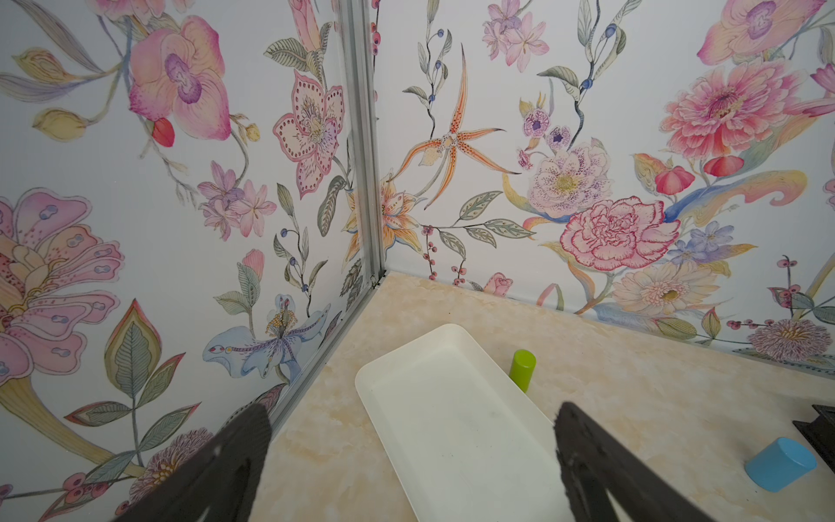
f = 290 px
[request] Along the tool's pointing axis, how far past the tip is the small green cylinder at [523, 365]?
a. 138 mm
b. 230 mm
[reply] b
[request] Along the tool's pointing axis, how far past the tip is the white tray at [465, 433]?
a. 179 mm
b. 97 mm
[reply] a
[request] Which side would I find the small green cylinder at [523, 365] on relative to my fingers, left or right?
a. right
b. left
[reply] a
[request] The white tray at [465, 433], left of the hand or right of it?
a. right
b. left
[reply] a
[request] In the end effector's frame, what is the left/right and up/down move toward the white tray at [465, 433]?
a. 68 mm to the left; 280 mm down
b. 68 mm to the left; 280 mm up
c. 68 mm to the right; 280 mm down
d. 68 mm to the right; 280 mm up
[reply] c
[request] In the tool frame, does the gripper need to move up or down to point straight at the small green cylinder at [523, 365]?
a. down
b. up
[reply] a
